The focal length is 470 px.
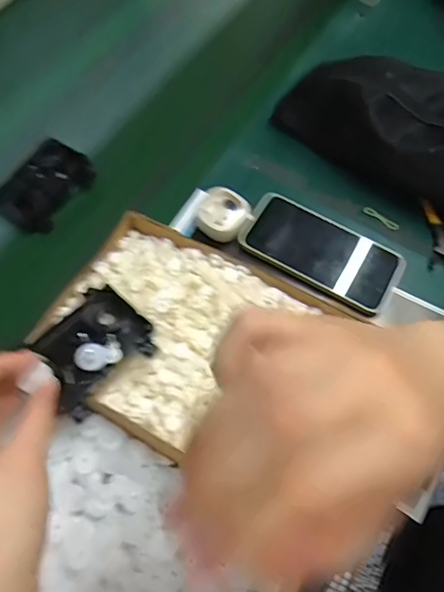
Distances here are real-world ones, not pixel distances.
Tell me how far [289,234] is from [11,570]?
369mm

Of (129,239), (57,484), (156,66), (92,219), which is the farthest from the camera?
(156,66)

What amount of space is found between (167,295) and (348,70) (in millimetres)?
317

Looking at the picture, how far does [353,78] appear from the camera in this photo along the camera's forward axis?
0.50 meters

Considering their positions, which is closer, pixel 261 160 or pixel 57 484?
pixel 57 484

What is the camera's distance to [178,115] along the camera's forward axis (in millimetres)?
606

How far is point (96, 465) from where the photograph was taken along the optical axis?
37.4 cm

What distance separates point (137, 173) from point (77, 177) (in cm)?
18.0

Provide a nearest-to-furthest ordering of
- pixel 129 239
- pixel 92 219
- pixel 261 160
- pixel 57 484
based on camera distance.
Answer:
1. pixel 57 484
2. pixel 129 239
3. pixel 261 160
4. pixel 92 219

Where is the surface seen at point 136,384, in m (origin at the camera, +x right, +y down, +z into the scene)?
(-0.073, 0.076, 0.404)

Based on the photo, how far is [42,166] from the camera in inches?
20.17

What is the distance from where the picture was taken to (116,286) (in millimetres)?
415

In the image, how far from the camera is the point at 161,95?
1.955 ft

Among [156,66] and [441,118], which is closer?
[441,118]

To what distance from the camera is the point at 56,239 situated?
2.489ft

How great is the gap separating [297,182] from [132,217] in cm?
20.2

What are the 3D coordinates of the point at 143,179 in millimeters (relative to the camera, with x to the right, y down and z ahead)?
(-116, -171, 689)

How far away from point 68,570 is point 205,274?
0.825 feet

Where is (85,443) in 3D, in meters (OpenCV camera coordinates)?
(-0.110, 0.118, 0.377)

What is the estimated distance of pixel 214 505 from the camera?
148 millimetres

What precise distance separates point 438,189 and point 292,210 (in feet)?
0.48

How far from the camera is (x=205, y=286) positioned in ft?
1.38

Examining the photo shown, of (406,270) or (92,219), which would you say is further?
(92,219)
